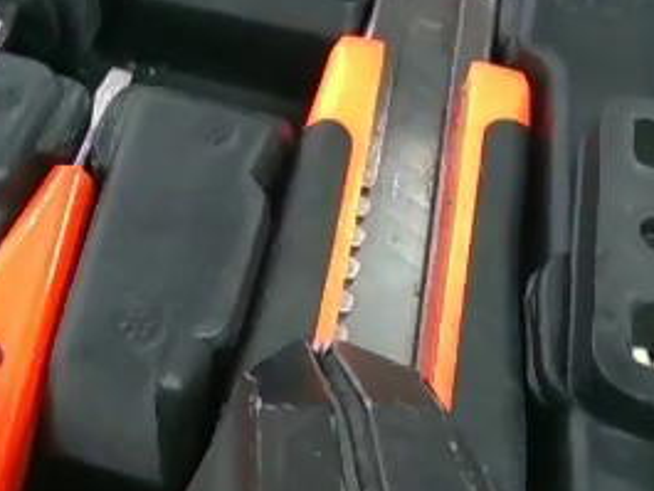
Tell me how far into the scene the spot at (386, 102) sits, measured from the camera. 5.2 inches
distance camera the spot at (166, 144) 4.6 inches
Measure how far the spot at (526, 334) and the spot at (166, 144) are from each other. 1.9 inches
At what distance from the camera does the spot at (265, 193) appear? 4.7 inches
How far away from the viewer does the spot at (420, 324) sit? 4.4 inches
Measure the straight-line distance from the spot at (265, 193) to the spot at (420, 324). 1.0 inches
